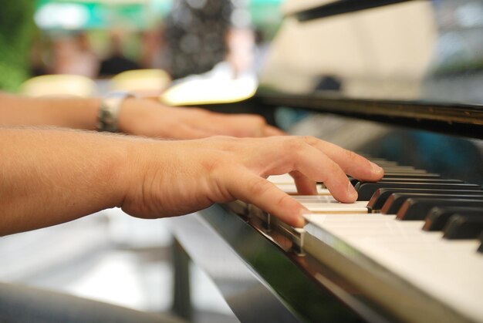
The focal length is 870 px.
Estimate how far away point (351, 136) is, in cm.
80.9
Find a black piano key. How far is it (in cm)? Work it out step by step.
Pixel: (373, 186)
Edges: (356, 190), (477, 185)
Span in pixels = √((477 − 356)² + (190 − 185)²) = 121 px
Physical span ≈ 8.5 cm
Distance from the camera = focal length × physical span / span in pixels = 870 × 8.5 / 121 = 61.1 cm
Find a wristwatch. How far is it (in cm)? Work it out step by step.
Pixel: (110, 110)
Edges: (101, 130), (119, 92)
Span in pixels = √((119 − 101)² + (130 − 92)²) = 42 px
Physical span ≈ 4.5 cm
Distance from the camera = focal length × physical span / span in pixels = 870 × 4.5 / 42 = 93.2 cm
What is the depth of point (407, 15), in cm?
78.0
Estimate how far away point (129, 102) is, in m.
0.915
